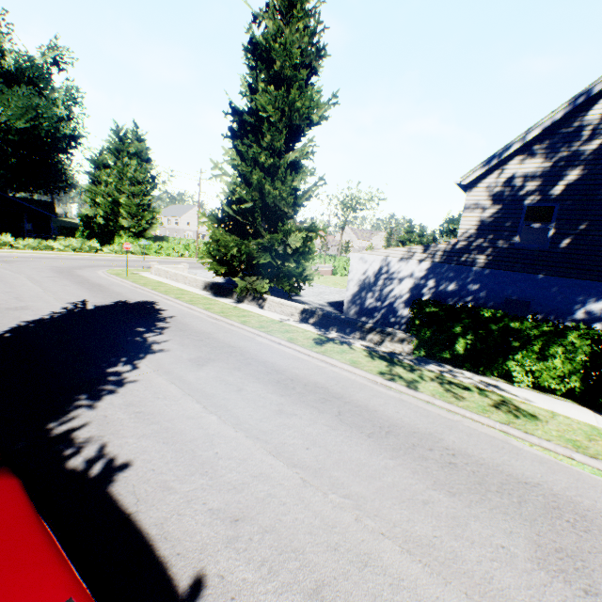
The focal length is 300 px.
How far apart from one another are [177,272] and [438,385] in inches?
708

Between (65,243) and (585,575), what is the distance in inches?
1595

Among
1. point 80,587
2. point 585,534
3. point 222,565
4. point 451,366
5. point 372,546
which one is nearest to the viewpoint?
point 80,587

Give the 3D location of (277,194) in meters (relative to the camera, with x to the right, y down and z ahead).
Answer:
(-1.12, -4.99, 14.08)

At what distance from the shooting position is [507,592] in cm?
339

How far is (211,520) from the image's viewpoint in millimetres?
3832

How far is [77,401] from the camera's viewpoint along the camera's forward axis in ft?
19.8

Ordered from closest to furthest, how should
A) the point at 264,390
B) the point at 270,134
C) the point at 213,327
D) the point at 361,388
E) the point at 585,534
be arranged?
the point at 585,534, the point at 264,390, the point at 361,388, the point at 213,327, the point at 270,134

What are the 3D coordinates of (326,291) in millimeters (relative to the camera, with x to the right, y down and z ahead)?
(2221, -848, 25844)

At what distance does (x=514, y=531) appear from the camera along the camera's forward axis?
418cm

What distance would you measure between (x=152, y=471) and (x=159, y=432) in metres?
0.97

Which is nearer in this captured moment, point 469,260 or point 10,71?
point 469,260

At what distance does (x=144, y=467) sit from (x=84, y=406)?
2.33m

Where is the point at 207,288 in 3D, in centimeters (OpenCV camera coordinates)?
(-580, -79, 1866)

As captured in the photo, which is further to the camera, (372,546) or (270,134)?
(270,134)

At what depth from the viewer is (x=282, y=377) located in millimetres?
8172

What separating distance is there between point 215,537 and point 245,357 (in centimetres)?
576

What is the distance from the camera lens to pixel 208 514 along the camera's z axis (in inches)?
154

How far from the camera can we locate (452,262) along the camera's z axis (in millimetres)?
13078

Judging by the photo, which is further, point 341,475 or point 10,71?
point 10,71

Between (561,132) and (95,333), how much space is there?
17.4 m

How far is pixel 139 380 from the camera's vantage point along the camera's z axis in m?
7.12

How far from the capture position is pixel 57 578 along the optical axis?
1.71 meters
